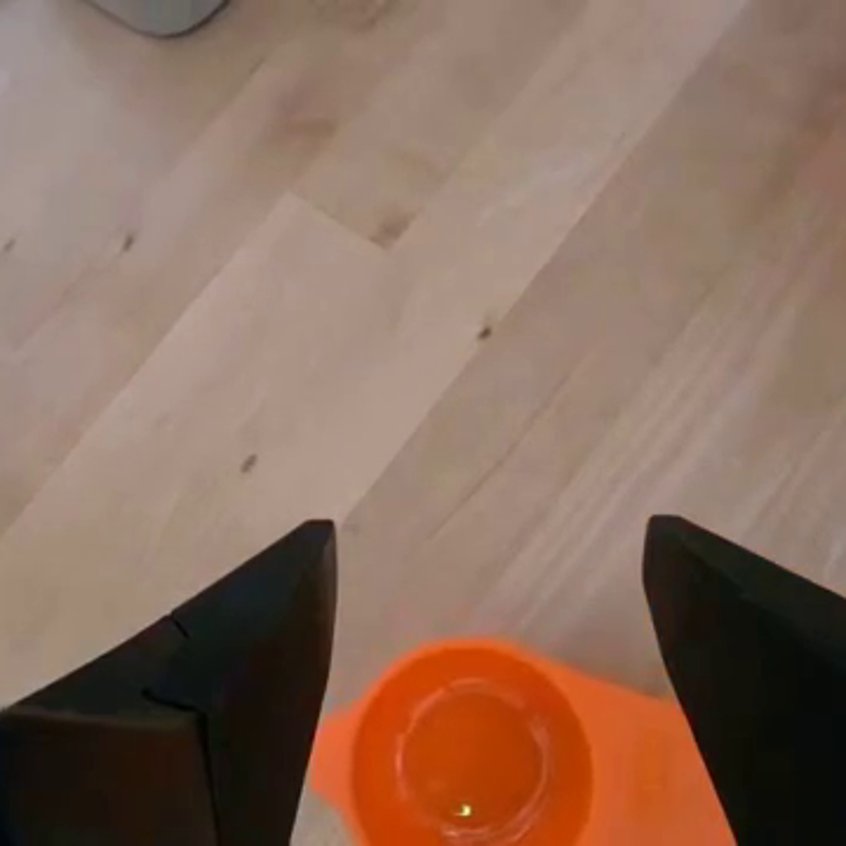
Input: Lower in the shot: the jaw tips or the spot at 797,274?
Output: In the shot, the jaw tips appear lower than the spot at 797,274.
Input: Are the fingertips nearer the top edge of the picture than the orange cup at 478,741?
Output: Yes.
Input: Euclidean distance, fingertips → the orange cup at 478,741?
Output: Something like 10.2 cm.
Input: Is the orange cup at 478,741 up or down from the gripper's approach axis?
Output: Shift down.
